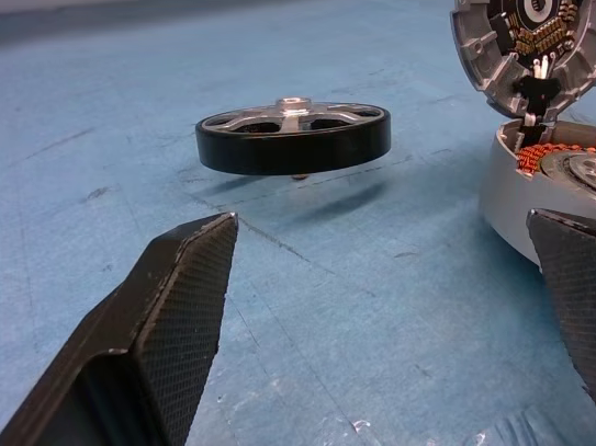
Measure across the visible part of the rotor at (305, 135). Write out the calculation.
Actual size ≈ 8.1 cm
Edge pixels: (197, 140), (390, 132)
Apparent size = sqrt((390 - 197)^2 + (140 - 132)^2) = 193 px
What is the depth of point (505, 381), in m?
0.121
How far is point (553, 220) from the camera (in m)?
0.093
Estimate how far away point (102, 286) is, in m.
0.157
